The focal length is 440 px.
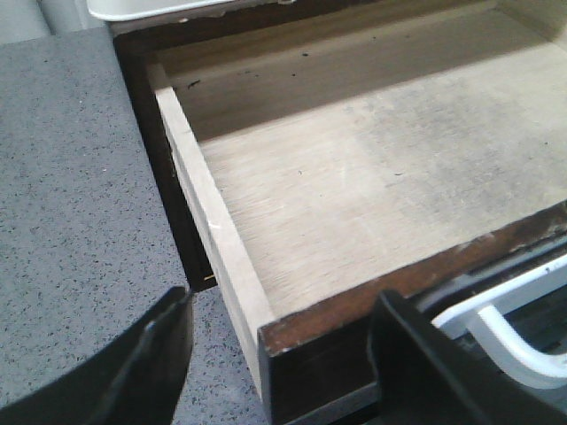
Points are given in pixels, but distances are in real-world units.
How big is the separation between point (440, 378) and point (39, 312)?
33.7 centimetres

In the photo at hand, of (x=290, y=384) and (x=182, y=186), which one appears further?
(x=182, y=186)

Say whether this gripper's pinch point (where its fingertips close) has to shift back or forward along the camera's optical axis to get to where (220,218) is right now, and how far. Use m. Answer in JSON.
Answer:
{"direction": "forward", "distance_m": 0.055}

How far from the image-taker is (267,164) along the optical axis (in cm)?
26.5

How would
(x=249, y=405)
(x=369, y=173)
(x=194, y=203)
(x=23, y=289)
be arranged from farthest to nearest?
(x=23, y=289) > (x=249, y=405) > (x=369, y=173) > (x=194, y=203)

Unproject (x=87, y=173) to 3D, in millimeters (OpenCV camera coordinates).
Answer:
(-196, -22, 437)

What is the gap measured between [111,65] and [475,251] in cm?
55.7

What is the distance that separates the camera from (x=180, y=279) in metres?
0.349

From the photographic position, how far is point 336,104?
30.5 centimetres

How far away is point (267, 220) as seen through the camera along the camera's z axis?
23.7cm

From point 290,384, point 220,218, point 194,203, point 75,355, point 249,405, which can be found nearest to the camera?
point 290,384

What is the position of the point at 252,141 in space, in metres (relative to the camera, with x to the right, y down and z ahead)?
(-0.020, -0.034, 0.277)

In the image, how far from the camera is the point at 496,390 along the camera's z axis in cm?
7.1

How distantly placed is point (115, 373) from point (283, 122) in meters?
0.233

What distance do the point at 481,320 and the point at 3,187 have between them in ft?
1.436

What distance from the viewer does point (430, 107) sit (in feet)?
0.994

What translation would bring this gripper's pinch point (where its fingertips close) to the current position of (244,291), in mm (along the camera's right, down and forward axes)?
(-13, 0, 32)

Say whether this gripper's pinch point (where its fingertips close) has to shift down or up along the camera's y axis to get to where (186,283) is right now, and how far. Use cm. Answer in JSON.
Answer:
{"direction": "down", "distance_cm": 3.7}

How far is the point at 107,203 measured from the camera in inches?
16.06

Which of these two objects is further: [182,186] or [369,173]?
[369,173]

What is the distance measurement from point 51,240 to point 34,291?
0.167 feet

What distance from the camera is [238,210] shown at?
0.792 feet

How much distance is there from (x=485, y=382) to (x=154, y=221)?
352mm

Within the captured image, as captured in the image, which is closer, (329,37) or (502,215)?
(502,215)

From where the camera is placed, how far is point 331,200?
247mm

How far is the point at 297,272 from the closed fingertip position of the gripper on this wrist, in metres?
0.100

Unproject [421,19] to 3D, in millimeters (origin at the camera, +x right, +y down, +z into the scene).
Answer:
(118, -150, 378)
